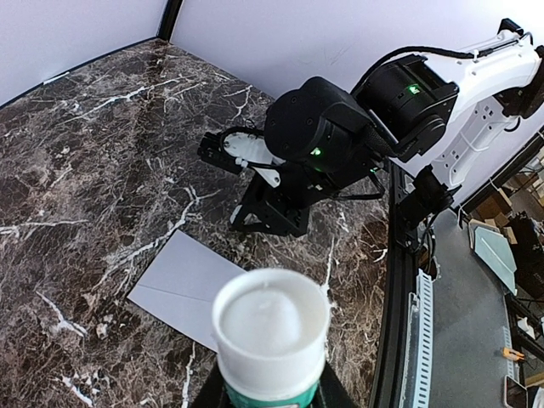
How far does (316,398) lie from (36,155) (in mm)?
434

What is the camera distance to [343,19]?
56.2 centimetres

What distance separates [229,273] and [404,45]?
23.98 inches

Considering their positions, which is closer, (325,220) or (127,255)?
(127,255)

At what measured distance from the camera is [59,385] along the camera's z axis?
0.622 ft

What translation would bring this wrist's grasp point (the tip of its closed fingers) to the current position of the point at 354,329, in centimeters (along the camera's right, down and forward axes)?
(12.2, 12.0, 27.9)

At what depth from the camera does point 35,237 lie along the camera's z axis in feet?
0.854

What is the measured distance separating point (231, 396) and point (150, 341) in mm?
243

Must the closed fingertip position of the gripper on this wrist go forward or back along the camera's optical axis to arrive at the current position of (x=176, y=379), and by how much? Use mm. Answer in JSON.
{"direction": "forward", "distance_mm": 154}

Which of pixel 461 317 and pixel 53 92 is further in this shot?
pixel 461 317

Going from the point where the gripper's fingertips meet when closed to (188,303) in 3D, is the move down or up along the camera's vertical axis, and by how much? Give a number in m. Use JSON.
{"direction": "down", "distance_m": 0.053}

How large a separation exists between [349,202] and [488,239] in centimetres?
56.0

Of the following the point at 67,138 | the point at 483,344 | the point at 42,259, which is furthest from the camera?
the point at 483,344

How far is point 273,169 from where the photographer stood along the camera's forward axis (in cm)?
30.6

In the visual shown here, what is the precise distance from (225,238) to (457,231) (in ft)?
2.195

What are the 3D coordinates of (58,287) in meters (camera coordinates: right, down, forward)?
(-0.217, 0.087, 0.245)

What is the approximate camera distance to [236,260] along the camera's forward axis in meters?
0.364

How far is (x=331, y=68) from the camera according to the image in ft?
2.118

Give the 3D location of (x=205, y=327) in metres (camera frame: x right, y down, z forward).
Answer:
(-0.064, 0.132, 0.292)

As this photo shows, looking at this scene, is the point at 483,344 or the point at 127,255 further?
the point at 483,344

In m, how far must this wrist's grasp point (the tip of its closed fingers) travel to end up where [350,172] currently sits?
0.210

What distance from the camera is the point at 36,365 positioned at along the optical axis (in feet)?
0.620

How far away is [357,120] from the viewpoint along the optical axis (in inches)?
8.51

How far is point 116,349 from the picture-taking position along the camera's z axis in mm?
239

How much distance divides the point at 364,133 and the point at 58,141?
40.4 centimetres

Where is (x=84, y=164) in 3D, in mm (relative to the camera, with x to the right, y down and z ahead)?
(-248, -56, 346)

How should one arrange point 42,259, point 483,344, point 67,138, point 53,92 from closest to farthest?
1. point 42,259
2. point 67,138
3. point 53,92
4. point 483,344
